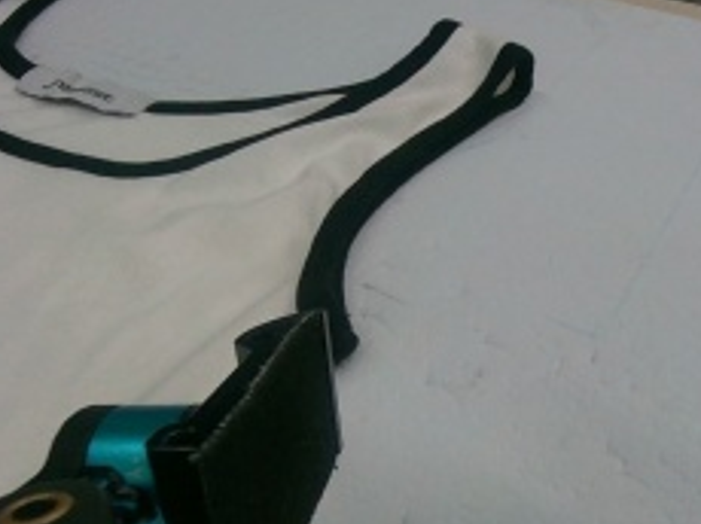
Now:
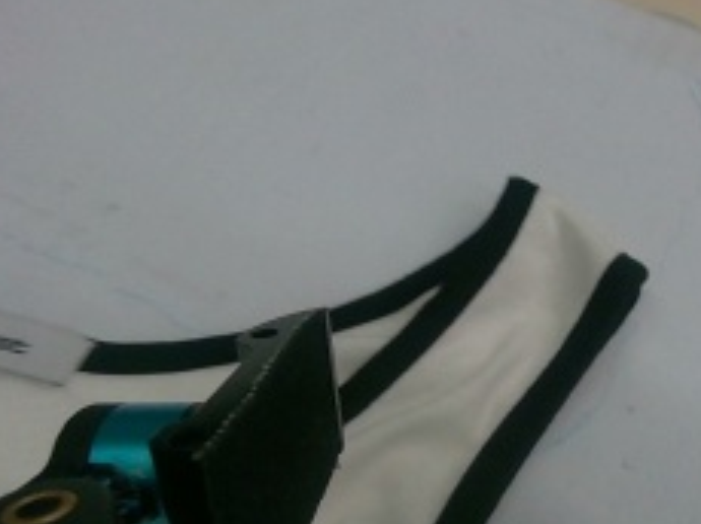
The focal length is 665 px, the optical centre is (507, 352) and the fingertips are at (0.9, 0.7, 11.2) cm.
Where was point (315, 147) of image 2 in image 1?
[309, 21]
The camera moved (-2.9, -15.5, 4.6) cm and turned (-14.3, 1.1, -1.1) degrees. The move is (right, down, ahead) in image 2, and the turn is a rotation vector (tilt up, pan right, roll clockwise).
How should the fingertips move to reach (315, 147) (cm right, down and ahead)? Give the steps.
Match in image 1: (309, 21)
Lens distortion: small
Corrected for the turn = (309, 21) rotated by (14.3, -1.1, 1.1) degrees = (267, -230)
Disparity in y = -230 − 147 = -377 px
Pixels from centre = -230 − 352 = -582 px
Depth = (focal length × move down − pixels from centre × move ahead) ÷ disparity = (665 × (-15.5) − (-582) × 4.6) ÷ (-377) = (-10307.5 − (-2677.2)) ÷ (-377) = -7630.3 ÷ (-377) = 20.2 cm
Right of the camera = (x − centre x) × depth ÷ focal length = (315 − 507) × 20.2 ÷ 665 = -5.8 cm
Down from the camera = (y − centre y) × depth ÷ focal length = (147 − 352) × 20.2 ÷ 665 = -6.2 cm
Offset = (right, down, depth) − fingertips = (-5.8, -6.2, 20.2) − (0.9, 0.7, 11.2) = (-6.7, -6.9, 9.0) cm
If I closed now, would that point be between the fingertips? no
